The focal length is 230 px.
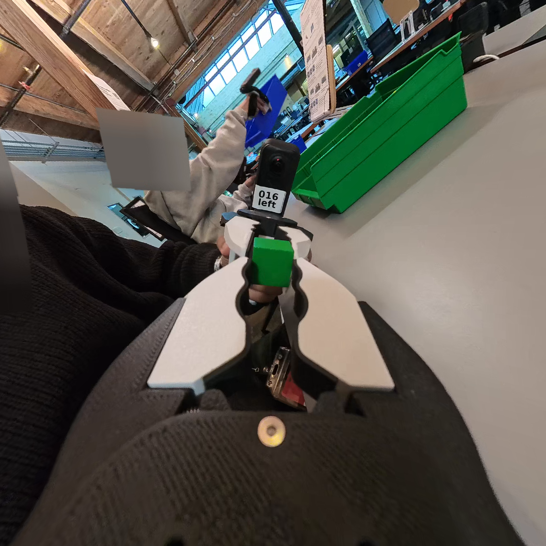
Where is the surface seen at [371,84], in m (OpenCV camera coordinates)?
(1.550, -2.960, 3.594)

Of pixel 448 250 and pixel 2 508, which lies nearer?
pixel 2 508

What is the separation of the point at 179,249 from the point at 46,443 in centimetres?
32.4

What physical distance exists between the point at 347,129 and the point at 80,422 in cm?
64.8

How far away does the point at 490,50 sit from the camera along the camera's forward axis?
0.499 metres

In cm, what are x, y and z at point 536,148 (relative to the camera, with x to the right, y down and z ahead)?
(26.2, -12.3, 22.8)

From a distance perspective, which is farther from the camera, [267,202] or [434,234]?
[267,202]

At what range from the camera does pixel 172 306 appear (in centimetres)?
9.1

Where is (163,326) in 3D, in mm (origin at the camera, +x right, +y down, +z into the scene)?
(-39, 19, 82)

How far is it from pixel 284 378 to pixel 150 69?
6630 millimetres

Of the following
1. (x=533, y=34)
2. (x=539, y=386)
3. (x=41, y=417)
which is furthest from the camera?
(x=533, y=34)

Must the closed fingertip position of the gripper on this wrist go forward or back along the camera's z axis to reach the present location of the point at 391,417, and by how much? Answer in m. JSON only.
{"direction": "back", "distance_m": 0.088}

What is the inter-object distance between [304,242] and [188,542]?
17.9cm

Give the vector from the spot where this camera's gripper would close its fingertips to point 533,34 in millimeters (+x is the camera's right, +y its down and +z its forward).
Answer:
(466, -420, 264)

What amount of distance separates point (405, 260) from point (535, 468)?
170 mm

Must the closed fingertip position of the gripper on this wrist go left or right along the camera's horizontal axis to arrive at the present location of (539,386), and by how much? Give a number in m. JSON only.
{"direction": "right", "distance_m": 0.138}

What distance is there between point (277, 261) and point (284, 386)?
22.3cm

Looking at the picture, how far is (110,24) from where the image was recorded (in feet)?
10.773

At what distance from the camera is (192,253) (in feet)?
1.331

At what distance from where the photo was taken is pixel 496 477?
4.23 inches

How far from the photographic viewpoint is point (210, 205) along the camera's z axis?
825mm

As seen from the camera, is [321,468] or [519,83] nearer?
[321,468]

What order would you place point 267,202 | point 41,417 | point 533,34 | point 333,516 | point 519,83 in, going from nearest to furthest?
point 333,516
point 41,417
point 267,202
point 519,83
point 533,34

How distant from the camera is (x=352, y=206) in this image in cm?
41.0

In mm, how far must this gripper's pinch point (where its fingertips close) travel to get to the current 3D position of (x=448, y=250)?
176

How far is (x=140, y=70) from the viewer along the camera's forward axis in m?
4.453

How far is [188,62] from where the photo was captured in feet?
16.171
